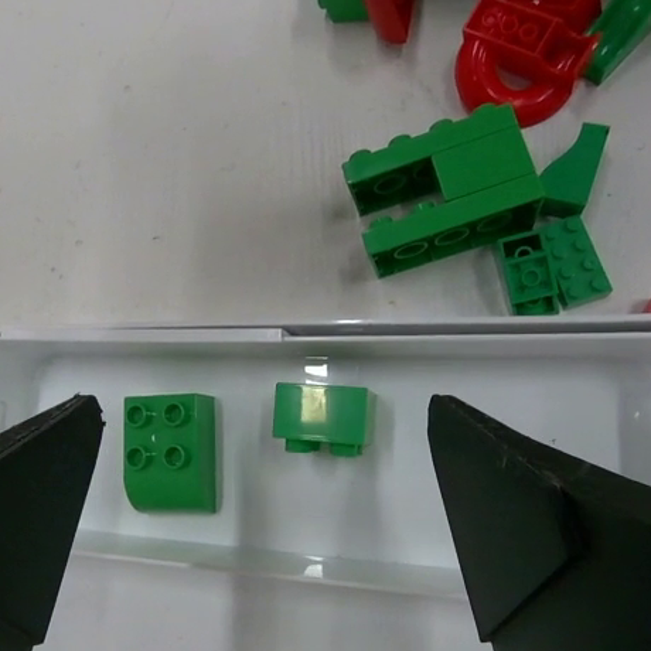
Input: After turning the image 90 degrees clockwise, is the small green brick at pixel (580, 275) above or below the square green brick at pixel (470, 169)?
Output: below
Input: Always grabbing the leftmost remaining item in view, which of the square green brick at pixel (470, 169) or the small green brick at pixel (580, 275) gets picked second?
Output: the small green brick
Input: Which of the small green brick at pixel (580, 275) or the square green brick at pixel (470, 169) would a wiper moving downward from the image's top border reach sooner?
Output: the square green brick
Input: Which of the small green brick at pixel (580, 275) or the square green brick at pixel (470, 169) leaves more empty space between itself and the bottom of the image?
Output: the square green brick
